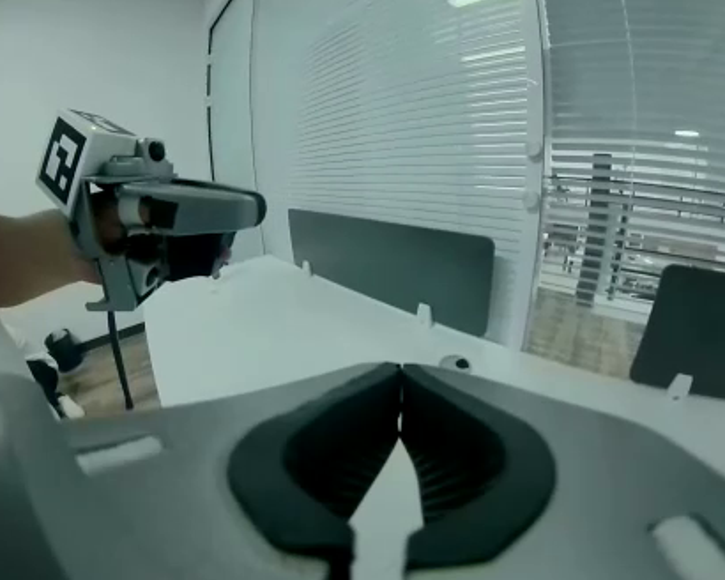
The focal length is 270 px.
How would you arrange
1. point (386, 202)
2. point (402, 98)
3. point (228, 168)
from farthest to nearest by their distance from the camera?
1. point (228, 168)
2. point (386, 202)
3. point (402, 98)

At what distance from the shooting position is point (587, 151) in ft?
1.03

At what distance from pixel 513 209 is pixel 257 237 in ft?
4.12

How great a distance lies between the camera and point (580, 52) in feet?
0.81

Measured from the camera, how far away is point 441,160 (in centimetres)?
51.3

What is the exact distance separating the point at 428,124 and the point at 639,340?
2.020 ft

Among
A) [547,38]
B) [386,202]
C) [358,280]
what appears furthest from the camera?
[358,280]

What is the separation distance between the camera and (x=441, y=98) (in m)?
0.46

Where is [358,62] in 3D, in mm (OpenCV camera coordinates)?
(-32, -613, 569)

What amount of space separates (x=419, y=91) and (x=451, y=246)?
14.44 inches

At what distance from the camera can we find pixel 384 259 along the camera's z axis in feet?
2.28

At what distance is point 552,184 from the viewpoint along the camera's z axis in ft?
1.25

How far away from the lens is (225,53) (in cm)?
119.1

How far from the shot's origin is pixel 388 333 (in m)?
0.64

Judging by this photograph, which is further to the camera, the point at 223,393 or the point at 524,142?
the point at 223,393

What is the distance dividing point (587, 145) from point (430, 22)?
44.3 cm

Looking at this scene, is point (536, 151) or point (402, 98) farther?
point (402, 98)

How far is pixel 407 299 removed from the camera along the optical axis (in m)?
0.69

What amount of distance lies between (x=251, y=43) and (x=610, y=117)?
4.874 feet

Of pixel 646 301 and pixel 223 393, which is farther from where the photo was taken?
pixel 223 393

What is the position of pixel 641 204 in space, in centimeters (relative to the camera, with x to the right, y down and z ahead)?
(45.3, -11.7, 28.3)

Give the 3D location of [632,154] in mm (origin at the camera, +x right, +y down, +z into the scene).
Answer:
(436, -199, 265)

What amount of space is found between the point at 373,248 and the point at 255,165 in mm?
848
